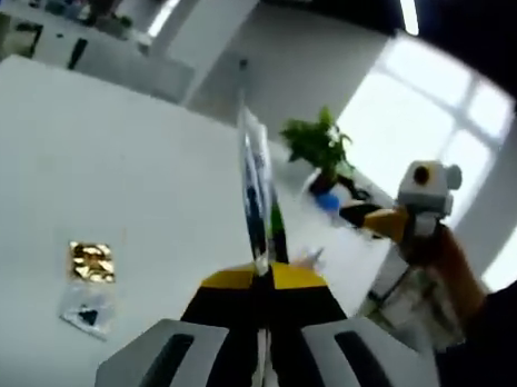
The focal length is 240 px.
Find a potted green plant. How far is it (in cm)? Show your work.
Location: (317, 141)
Edge pixels: (302, 120), (338, 179)
Apparent size = √((338 − 302)² + (179 − 120)²) = 69 px
Real size ≈ 34.7 cm
Depth = focal length × real size / apparent size = 240 × 34.7 / 69 = 120.7 cm
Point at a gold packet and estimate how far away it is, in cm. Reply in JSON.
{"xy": [90, 258], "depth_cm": 23.6}
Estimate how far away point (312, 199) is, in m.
1.068
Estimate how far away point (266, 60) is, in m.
3.004
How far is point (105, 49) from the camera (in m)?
0.907
